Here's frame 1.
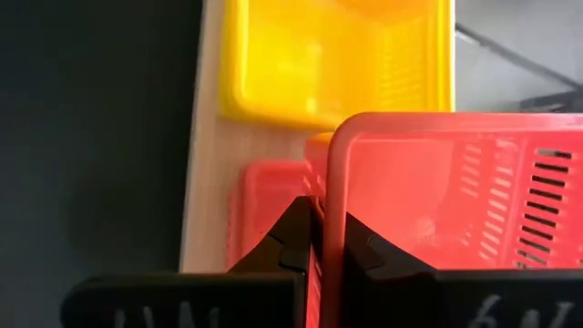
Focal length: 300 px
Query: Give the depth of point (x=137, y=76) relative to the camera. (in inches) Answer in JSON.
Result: {"answer_in": 8}
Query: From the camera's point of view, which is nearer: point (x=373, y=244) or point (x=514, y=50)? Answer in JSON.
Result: {"answer": "point (x=373, y=244)"}
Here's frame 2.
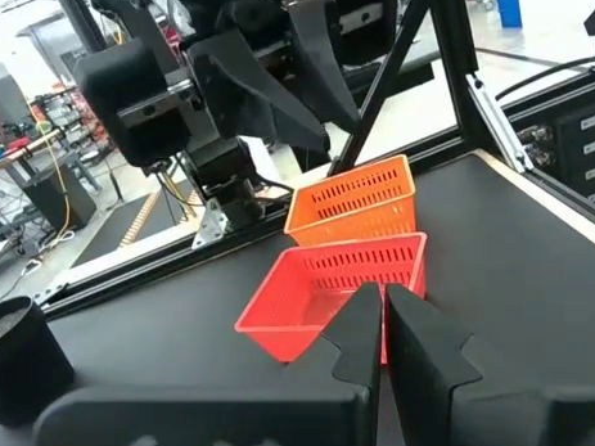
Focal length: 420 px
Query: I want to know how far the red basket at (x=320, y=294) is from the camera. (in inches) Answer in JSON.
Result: {"answer_in": 18}
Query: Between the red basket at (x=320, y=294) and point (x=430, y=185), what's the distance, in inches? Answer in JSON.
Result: {"answer_in": 9}
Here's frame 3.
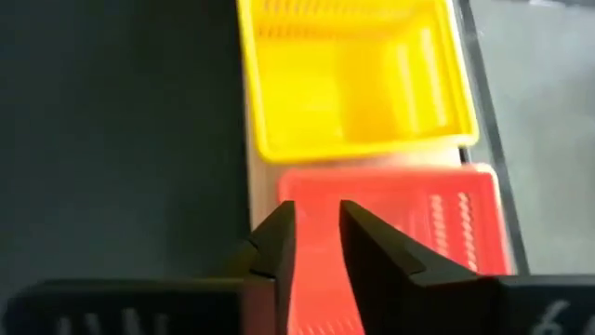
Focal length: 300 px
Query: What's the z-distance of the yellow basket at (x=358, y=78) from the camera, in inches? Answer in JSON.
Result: {"answer_in": 11}
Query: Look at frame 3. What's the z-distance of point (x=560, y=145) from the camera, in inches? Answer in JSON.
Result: {"answer_in": 57}
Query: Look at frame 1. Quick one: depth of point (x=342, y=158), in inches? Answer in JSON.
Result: {"answer_in": 3}
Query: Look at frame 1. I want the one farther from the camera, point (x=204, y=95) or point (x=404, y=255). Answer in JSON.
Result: {"answer": "point (x=204, y=95)"}
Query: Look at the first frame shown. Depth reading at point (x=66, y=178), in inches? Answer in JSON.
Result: {"answer_in": 7}
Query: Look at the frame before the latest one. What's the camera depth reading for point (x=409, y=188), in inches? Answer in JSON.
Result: {"answer_in": 18}
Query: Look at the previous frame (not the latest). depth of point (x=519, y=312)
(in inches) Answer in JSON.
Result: {"answer_in": 13}
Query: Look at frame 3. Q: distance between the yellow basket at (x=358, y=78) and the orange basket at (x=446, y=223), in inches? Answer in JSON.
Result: {"answer_in": 6}
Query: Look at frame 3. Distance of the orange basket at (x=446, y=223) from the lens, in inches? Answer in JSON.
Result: {"answer_in": 9}
